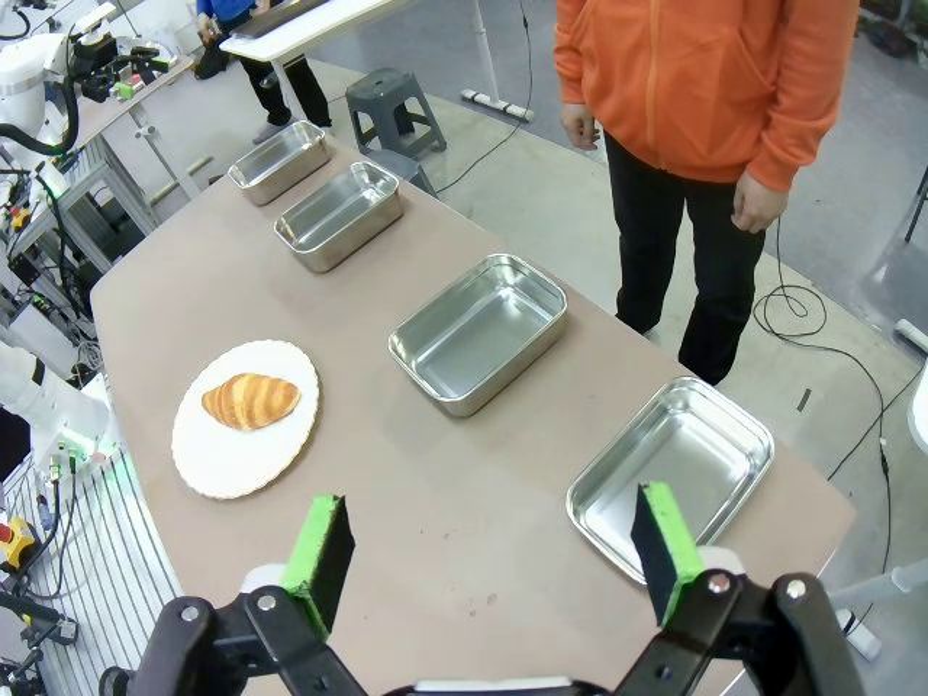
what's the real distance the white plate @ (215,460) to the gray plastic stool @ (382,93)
Straight line: 188.1 cm.
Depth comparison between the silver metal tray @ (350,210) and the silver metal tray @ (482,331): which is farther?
Probably the silver metal tray @ (350,210).
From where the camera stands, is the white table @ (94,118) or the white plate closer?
It looks like the white plate is nearer.
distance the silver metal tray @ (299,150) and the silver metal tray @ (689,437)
~77.4 cm
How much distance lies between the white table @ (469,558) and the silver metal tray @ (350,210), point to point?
About 57.1 cm apart.
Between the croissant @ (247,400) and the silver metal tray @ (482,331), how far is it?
Just about 29.6 cm.
